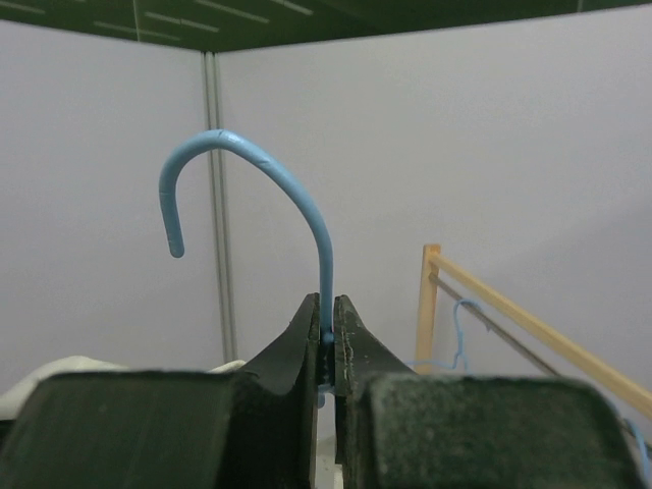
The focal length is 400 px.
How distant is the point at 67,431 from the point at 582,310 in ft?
2.441

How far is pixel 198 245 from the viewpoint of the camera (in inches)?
39.62

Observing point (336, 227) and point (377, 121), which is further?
point (336, 227)

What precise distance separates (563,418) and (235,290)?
109.9 centimetres

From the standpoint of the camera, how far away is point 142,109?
830 millimetres

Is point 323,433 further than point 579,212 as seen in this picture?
No

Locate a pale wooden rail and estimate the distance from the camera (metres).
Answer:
(530, 321), 0.393 metres

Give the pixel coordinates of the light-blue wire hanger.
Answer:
[261,163]

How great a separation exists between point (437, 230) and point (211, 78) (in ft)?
2.127

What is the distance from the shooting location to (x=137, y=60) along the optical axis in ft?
2.635

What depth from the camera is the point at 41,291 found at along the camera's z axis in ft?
2.385

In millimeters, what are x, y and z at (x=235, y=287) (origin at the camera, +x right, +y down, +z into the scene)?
(-255, 106, 1087)

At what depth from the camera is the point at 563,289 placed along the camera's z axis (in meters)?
0.643

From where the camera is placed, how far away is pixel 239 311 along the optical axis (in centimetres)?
110.3

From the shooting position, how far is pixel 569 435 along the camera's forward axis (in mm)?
31

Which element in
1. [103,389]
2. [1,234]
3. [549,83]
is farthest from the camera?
[1,234]

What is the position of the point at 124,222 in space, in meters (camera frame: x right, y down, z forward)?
(-0.433, -0.056, 0.837)

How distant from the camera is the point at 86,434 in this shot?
0.102ft

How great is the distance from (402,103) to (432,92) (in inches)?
2.21
